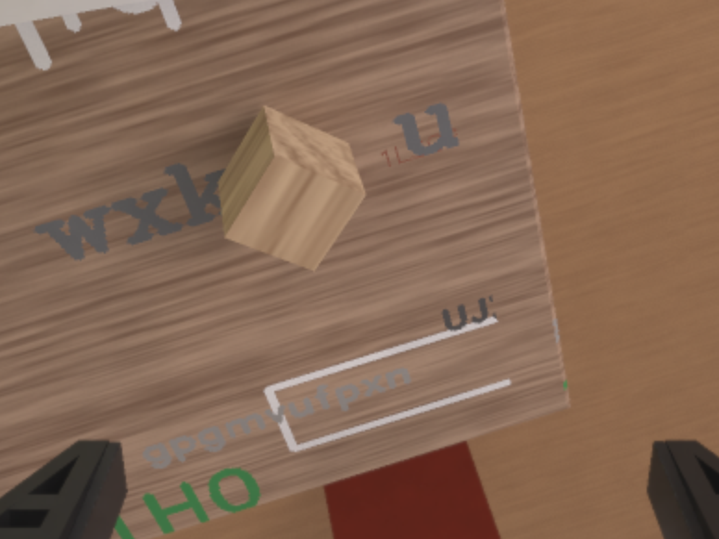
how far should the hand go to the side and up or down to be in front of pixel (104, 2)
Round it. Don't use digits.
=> eight centimetres left and four centimetres up
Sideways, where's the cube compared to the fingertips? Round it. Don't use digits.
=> three centimetres left
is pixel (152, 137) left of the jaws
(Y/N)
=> Y
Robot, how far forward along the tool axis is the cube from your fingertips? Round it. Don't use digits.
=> fourteen centimetres
